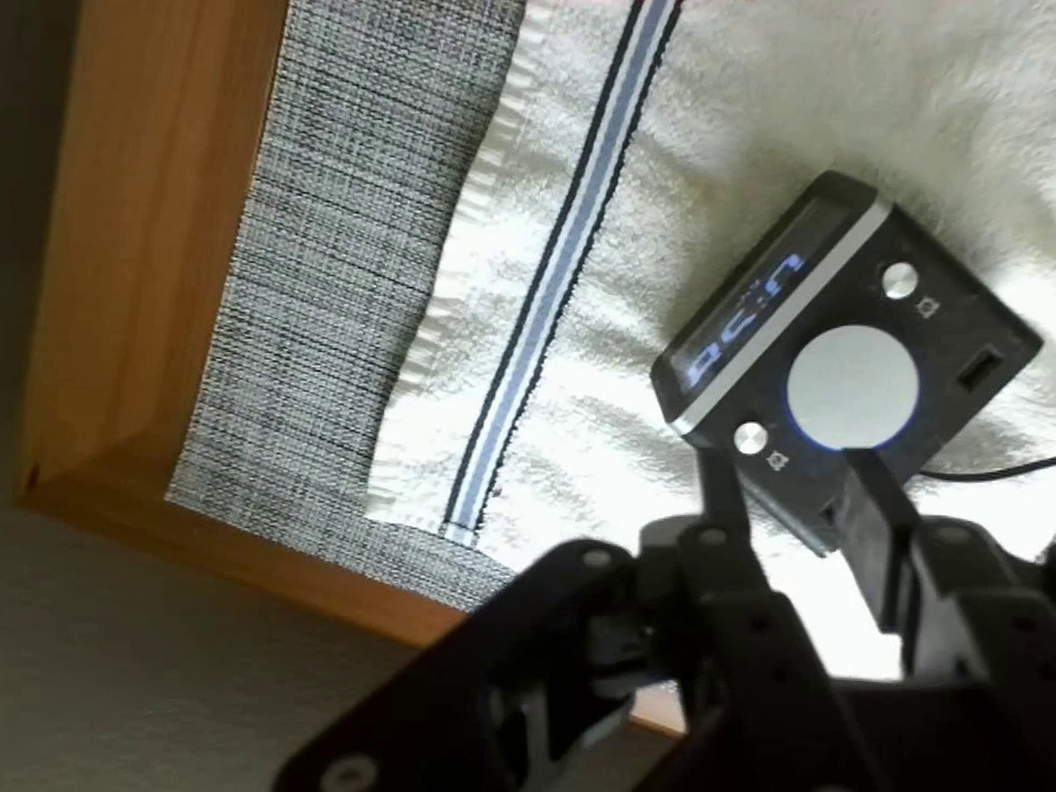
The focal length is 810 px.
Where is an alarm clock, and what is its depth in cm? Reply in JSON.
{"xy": [850, 348], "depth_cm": 24.1}
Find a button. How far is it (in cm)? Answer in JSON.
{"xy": [899, 276], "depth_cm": 23.9}
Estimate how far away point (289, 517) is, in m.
0.34
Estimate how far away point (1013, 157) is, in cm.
28.6
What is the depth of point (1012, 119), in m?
0.28
